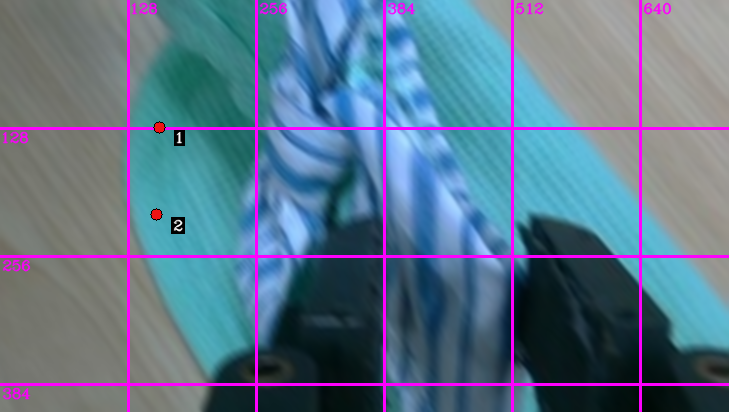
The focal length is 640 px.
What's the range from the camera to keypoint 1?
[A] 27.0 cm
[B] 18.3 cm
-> B
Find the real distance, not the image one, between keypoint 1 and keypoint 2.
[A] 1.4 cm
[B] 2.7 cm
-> B
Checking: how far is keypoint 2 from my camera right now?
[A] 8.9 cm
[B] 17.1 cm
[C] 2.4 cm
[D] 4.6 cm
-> B
